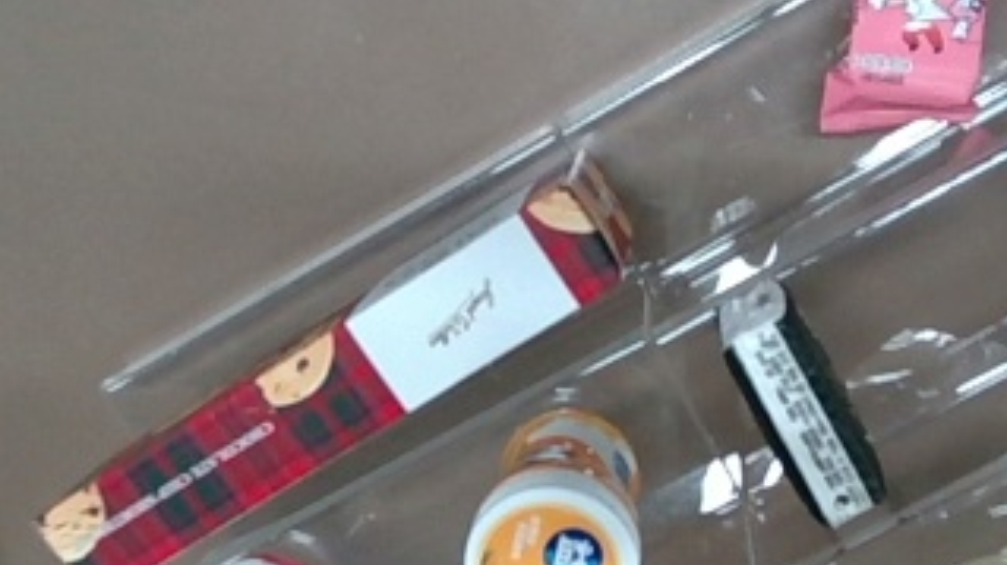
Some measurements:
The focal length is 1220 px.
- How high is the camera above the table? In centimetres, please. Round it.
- ~52 cm
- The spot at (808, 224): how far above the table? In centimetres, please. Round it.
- ~0 cm
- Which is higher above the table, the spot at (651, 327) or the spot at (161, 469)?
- the spot at (161, 469)
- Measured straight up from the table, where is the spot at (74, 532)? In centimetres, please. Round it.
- ~11 cm
